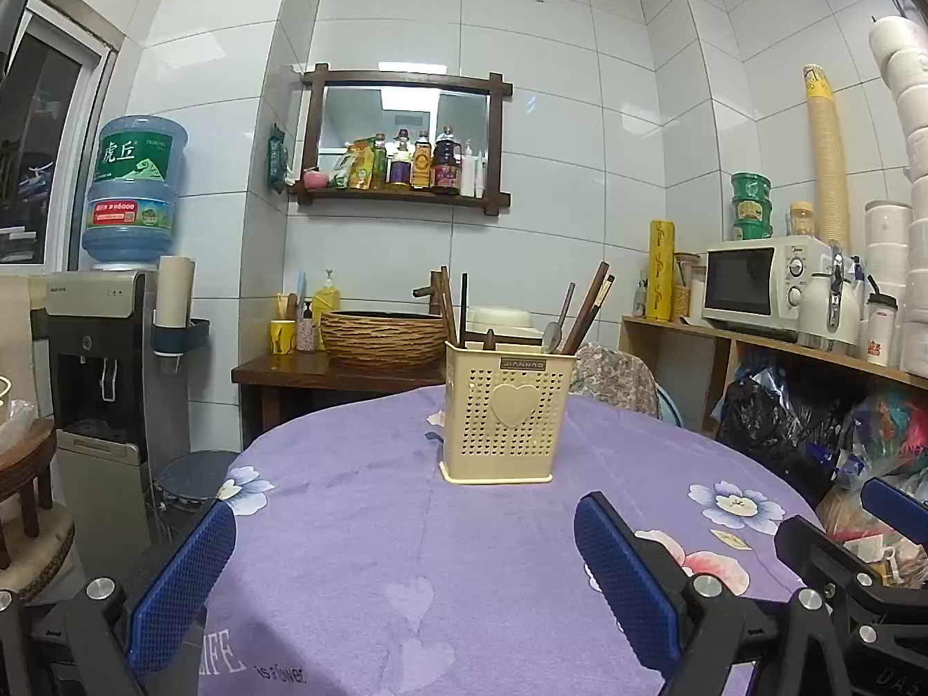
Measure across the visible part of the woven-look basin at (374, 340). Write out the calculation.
Physical size ≈ 14.6 cm
Edge pixels: (383, 312), (383, 368)
Apparent size = 368 - 312 = 56 px
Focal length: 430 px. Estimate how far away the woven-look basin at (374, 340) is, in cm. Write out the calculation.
Depth = focal length · physical size / apparent size = 430 · 14.6 / 56 = 112.1 cm
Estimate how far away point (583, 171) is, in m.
1.390
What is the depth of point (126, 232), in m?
0.825
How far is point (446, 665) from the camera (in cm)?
21.2
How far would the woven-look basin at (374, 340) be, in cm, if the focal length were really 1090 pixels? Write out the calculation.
Depth = focal length · physical size / apparent size = 1090 · 14.6 / 56 = 284.2 cm
